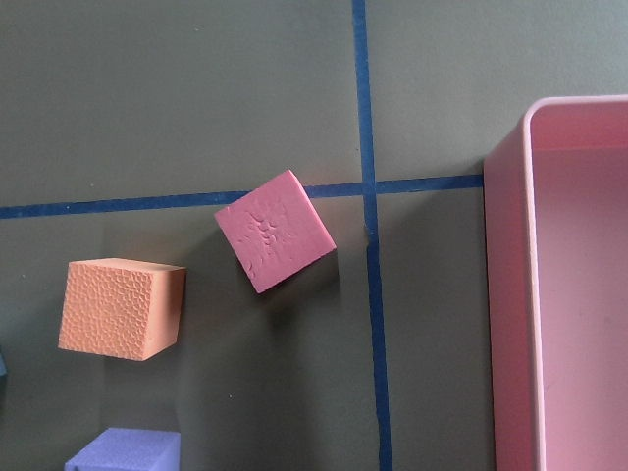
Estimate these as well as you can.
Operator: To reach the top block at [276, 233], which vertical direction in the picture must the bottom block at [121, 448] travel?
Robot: Up
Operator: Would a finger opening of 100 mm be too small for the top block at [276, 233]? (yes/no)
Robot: No
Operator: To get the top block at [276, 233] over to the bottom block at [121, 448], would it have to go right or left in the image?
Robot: Left
